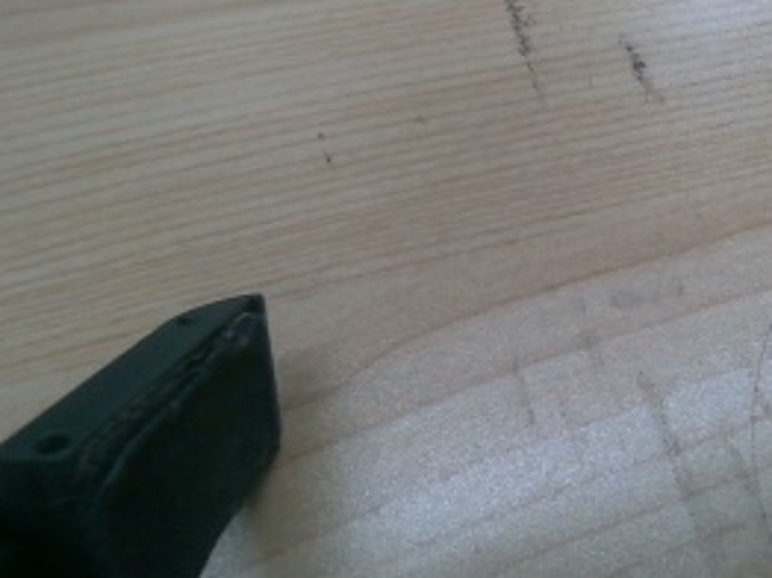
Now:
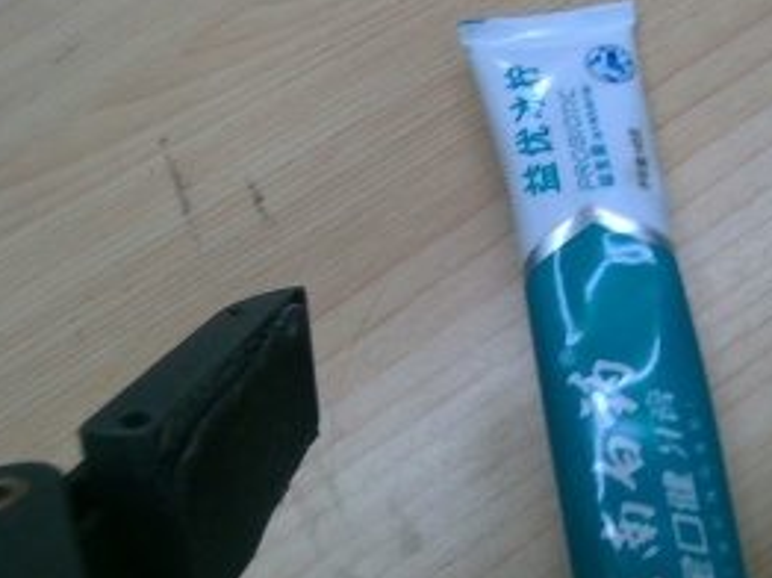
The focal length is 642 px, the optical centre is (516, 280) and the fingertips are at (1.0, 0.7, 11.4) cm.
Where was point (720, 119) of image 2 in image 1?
out of view
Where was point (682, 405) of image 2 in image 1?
out of view
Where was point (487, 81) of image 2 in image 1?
out of view
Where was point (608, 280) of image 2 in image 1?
out of view
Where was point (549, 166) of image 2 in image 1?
out of view
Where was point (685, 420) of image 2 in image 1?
out of view
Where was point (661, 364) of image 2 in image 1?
out of view
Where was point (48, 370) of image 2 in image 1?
[270, 192]
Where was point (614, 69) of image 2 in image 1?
out of view
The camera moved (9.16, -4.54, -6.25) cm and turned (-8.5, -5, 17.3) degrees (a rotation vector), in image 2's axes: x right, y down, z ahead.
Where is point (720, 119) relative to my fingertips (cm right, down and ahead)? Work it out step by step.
In image 1: out of view, so can't triangulate
Depth by eye ≈ 16.0 cm
Right of the camera = (x − centre x) × depth / focal length = (720 − 516) × 16.0 / 642 = 5.1 cm
Down from the camera = (y − centre y) × depth / focal length = (119 − 280) × 16.0 / 642 = -4.0 cm
Offset = (right, down, depth) − fingertips = (5.1, -4.0, 16.0) − (1.0, 0.7, 11.4) = (4.1, -4.7, 4.6) cm
Between the fingers? no
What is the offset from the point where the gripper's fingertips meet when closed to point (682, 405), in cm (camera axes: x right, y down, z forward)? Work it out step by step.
In image 1: out of view, so can't triangulate
Depth by eye ≈ 12.3 cm
Right of the camera = (x − centre x) × depth / focal length = (682 − 516) × 12.3 / 642 = 3.2 cm
Down from the camera = (y − centre y) × depth / focal length = (405 − 280) × 12.3 / 642 = 2.4 cm
Offset = (right, down, depth) − fingertips = (3.2, 2.4, 12.3) − (1.0, 0.7, 11.4) = (2.2, 1.7, 0.9) cm
Between the fingers? no
